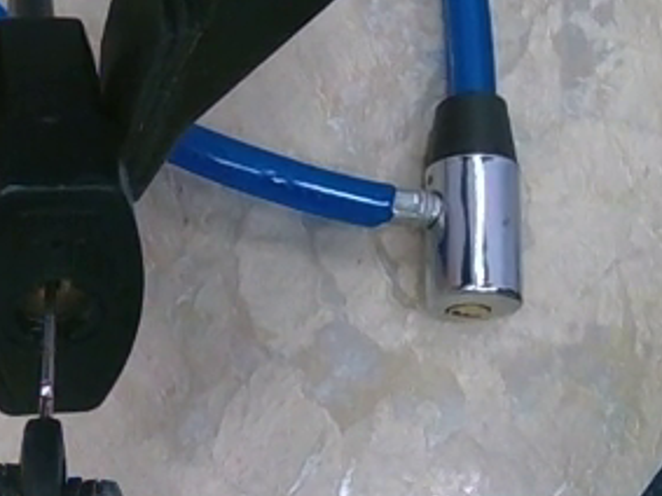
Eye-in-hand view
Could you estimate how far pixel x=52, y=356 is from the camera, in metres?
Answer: 0.164 metres
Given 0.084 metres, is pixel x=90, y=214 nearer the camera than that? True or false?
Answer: false
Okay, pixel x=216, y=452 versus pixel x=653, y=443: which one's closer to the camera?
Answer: pixel x=216, y=452
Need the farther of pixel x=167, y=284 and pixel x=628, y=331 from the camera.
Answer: pixel x=628, y=331
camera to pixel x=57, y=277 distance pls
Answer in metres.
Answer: 0.159 metres
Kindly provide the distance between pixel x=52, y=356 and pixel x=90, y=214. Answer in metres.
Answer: 0.028 metres
